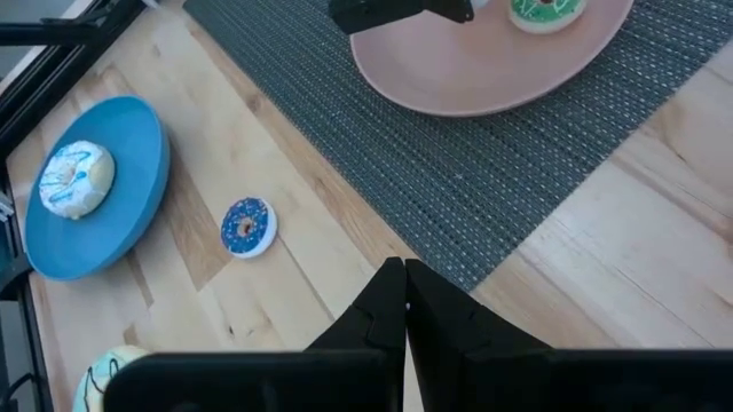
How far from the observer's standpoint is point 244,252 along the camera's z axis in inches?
11.47

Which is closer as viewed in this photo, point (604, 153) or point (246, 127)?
point (604, 153)

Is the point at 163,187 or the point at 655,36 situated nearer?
the point at 655,36

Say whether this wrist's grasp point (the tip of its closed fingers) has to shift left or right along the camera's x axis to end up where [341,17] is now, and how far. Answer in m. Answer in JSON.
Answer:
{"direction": "left", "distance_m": 0.024}

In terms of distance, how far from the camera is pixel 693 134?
0.212 metres

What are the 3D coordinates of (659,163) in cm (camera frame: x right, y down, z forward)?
(17.0, -2.7, 21.4)

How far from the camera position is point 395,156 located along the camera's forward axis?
0.926ft

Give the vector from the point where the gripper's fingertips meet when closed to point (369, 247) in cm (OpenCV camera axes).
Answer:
(-0.9, 1.0, 16.0)

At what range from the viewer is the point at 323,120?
0.319 m

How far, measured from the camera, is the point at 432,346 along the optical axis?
0.074m

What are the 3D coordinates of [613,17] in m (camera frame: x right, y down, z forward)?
(0.152, -0.118, 0.227)

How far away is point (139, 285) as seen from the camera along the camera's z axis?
1.141ft

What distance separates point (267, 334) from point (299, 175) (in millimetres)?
129

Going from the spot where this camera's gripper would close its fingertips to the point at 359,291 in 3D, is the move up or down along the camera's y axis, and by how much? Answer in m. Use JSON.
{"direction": "down", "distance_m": 0.040}

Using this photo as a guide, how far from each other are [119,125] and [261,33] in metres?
0.192

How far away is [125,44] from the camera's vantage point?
488 mm

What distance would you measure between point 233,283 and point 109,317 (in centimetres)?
14.8

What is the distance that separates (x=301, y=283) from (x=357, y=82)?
17.3 cm

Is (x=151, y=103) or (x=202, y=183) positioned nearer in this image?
(x=202, y=183)

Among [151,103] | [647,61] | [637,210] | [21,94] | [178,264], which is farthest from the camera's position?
[21,94]

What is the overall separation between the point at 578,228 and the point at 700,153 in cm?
7.6

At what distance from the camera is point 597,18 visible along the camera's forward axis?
237 millimetres

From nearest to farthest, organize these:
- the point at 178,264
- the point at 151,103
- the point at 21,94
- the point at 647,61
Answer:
the point at 647,61 → the point at 178,264 → the point at 151,103 → the point at 21,94

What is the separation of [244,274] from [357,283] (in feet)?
0.336

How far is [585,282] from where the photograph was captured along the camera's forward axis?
8.31 inches

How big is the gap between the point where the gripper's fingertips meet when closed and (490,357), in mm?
57

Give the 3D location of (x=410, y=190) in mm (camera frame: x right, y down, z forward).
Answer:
(31, -13, 269)
